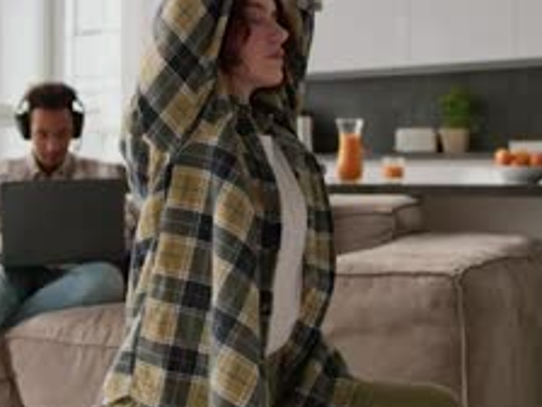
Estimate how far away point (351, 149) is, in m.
2.598
